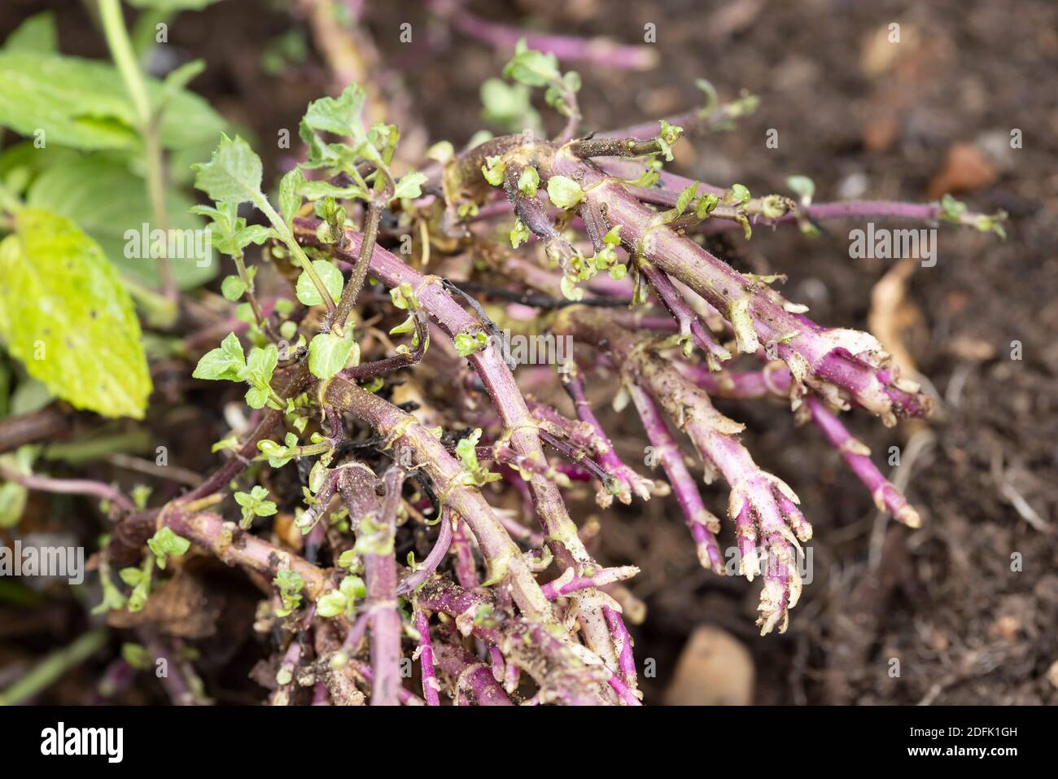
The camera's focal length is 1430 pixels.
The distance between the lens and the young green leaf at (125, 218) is 12.1 inches.
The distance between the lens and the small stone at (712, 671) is 11.2 inches.
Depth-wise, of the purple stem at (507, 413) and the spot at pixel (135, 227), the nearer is the purple stem at (507, 413).
